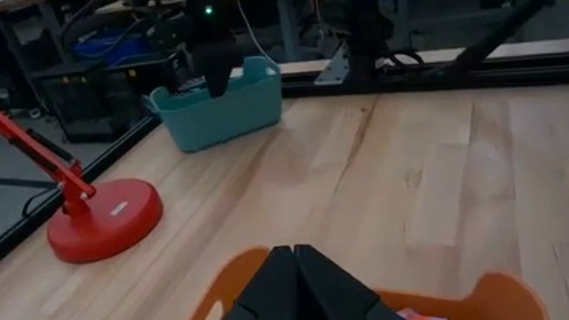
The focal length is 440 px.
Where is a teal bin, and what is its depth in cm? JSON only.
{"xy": [206, 121], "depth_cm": 66.3}
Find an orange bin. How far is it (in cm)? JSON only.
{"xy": [498, 319], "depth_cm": 26.7}
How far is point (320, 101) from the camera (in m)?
0.736
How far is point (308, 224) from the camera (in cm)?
47.2
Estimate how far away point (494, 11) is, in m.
2.559
